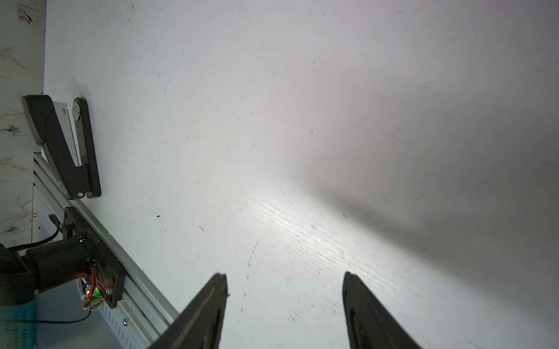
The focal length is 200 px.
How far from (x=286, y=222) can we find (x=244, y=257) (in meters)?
0.06

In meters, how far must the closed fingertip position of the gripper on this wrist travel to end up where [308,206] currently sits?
0.07

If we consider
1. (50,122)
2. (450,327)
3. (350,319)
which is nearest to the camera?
(350,319)

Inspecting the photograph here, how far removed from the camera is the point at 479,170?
0.11m

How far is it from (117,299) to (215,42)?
14.36 inches

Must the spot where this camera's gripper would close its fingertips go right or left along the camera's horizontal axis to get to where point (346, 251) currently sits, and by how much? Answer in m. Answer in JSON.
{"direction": "right", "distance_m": 0.047}

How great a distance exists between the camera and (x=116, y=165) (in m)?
0.28

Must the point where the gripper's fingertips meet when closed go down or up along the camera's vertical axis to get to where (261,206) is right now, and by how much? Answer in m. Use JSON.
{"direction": "up", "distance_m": 0.024}

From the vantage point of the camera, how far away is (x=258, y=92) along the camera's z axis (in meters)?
0.16

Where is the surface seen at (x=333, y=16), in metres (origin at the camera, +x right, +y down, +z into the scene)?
(0.037, -0.100, 0.133)

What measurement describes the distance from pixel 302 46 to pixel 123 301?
15.88 inches

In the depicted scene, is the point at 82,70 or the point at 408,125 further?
the point at 82,70

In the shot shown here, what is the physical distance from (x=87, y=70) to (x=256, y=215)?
1.112 ft

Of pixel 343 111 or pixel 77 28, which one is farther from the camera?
pixel 77 28

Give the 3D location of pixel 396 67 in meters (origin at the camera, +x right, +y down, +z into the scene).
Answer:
(0.071, -0.060, 0.120)

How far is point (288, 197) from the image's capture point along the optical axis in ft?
0.52

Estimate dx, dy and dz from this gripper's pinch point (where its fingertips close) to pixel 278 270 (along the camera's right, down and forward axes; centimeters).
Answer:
(-0.2, 2.7, 7.4)

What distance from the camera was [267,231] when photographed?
0.17 meters

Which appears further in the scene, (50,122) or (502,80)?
(50,122)

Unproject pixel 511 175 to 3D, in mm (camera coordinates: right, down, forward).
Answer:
(121, 1, 102)

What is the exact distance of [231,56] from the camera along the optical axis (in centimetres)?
17.3

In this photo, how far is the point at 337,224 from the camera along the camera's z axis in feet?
0.47

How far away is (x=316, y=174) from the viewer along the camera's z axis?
0.484 ft

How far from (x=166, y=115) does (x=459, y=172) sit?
26.0 cm

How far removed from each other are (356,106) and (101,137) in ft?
1.16

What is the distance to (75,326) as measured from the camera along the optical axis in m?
0.41

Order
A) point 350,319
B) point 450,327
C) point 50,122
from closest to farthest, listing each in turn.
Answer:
point 350,319
point 450,327
point 50,122
